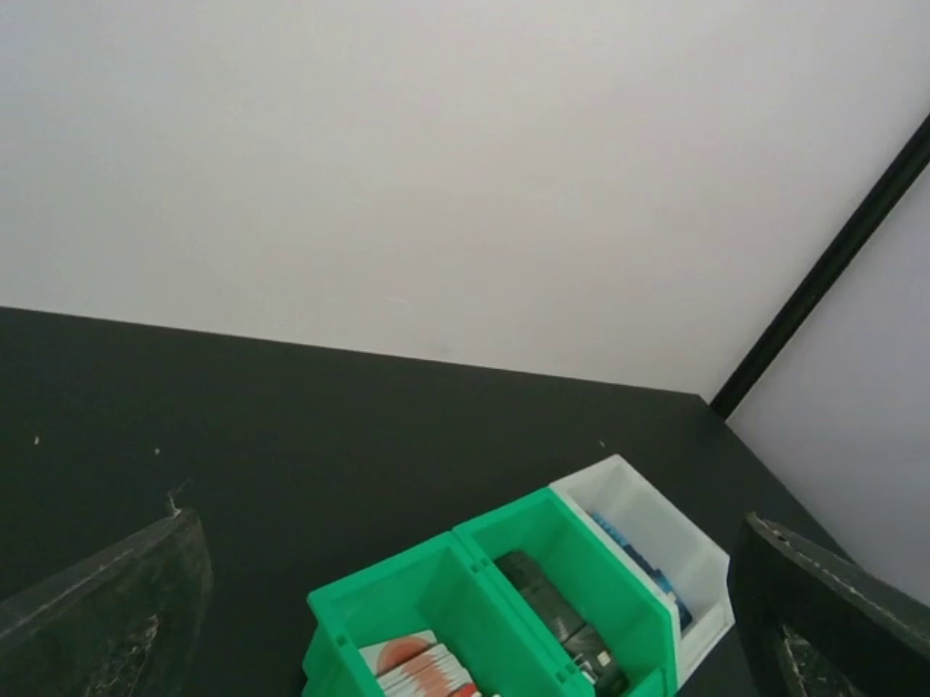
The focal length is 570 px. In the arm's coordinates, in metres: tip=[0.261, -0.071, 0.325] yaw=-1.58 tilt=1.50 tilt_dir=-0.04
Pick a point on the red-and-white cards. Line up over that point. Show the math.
Red-and-white cards: pixel (414, 668)
Going straight down, the gripper lands: below the image
Offset right in the image ≈ 0.077 m
Offset up in the image ≈ 0.164 m
Image right, in the arm's axes = (cos(yaw), sin(yaw)) = (cos(-1.58), sin(-1.58)) = (-0.009, -1.000)
Image up, in the arm's axes = (-sin(yaw), cos(yaw)) = (1.000, -0.009)
Move = offset right × image right + offset up × image up = 0.077 × (-0.009, -1.000) + 0.164 × (1.000, -0.009) = (0.163, -0.078) m
New position = tip + move = (0.261, -0.071) + (0.163, -0.078) = (0.424, -0.149) m
Distance to move = √(0.163² + (-0.078)²) = 0.181 m
Lined up before the move (within 0.02 m)? 0.181 ≥ 0.02, so no
